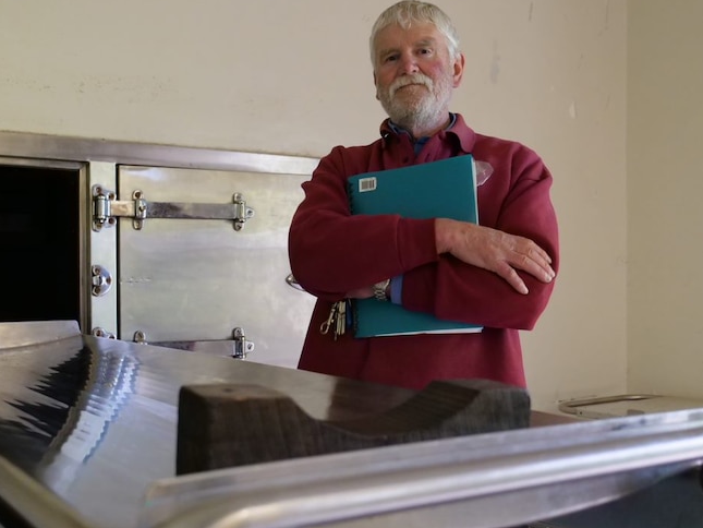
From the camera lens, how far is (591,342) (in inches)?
118

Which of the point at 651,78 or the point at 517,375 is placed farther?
the point at 651,78

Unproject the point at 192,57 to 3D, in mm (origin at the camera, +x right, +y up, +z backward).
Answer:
(-439, 570, -2151)

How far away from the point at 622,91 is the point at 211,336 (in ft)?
6.38

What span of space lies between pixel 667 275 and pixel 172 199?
1869 mm

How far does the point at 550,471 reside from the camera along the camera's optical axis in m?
0.41

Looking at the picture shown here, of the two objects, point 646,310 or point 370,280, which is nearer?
point 370,280

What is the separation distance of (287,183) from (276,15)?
492mm

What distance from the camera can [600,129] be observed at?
10.1 feet

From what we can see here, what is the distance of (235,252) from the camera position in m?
2.22

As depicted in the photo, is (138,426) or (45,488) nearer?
(45,488)

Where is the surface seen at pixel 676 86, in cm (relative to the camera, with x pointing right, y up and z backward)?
(118, 65, -294)

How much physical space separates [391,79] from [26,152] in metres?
0.99

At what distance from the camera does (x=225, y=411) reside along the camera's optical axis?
1.23 ft

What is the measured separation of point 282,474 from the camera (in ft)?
1.16

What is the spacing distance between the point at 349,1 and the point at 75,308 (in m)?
1.25

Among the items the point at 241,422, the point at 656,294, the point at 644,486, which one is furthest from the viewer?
the point at 656,294

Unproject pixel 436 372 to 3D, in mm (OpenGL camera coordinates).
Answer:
(129, -166, -1211)

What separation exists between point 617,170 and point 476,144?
1.92 m

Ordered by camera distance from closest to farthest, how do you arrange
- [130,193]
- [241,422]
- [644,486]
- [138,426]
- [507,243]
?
[241,422] → [644,486] → [138,426] → [507,243] → [130,193]

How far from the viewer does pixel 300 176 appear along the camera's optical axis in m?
2.35

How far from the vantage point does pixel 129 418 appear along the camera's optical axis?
25.7 inches

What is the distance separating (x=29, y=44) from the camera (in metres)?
1.92
